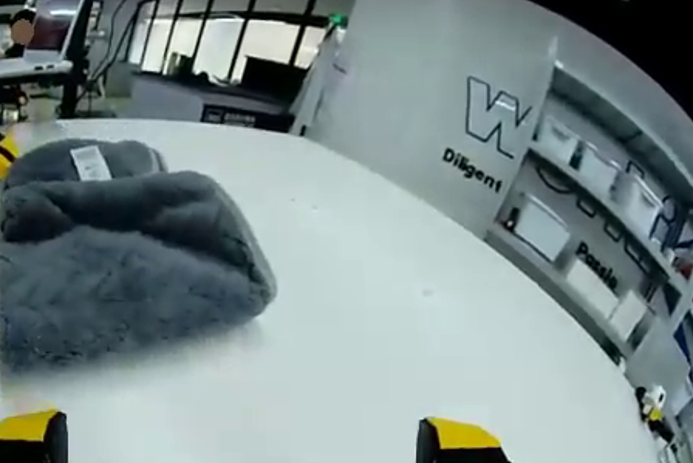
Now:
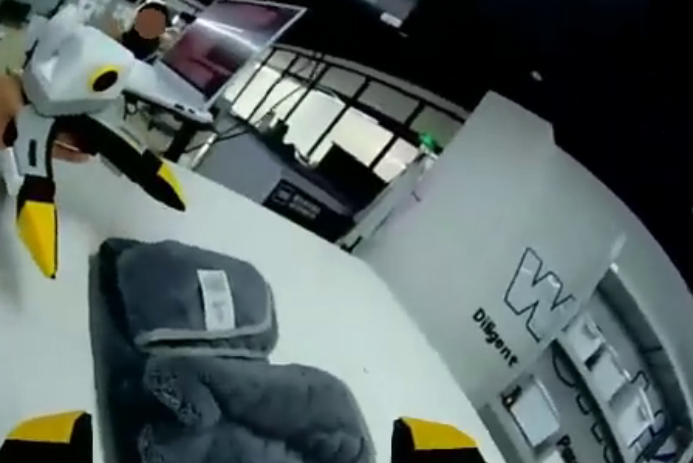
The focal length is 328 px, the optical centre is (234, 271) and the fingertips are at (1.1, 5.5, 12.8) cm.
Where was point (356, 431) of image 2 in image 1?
[212, 199]
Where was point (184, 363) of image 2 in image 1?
[33, 190]
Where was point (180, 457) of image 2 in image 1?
[28, 256]
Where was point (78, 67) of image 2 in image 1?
out of view
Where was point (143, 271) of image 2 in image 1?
[22, 165]
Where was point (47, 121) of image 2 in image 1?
out of view
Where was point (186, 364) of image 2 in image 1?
[30, 188]
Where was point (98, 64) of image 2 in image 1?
out of view
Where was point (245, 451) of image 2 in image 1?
[92, 242]
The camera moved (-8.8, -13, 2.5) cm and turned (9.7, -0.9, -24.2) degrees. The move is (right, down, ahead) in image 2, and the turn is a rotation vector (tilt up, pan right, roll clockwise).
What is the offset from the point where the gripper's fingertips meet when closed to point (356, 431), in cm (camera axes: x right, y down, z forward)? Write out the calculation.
Same point in image 1: (212, 199)
Lens distortion: too large to triangulate
Depth ≈ 20.5 cm
Right of the camera ≈ 8.8 cm
Down from the camera ≈ 11.6 cm
From the fingertips = (right, down, depth) - fingertips = (8.8, 11.6, 20.5) - (1.1, 5.5, 12.8) = (7.7, 6.1, 7.7) cm
Is that point where the fingertips would close? no
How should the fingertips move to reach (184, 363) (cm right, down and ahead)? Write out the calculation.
Same point in image 1: (33, 190)
Lens distortion: too large to triangulate
Depth ≈ 18.1 cm
Right of the camera ≈ -2.9 cm
Down from the camera ≈ 5.3 cm
From the fingertips = (right, down, depth) - fingertips = (-2.9, 5.3, 18.1) - (1.1, 5.5, 12.8) = (-4.0, -0.2, 5.3) cm
Is that point where the fingertips would close? no
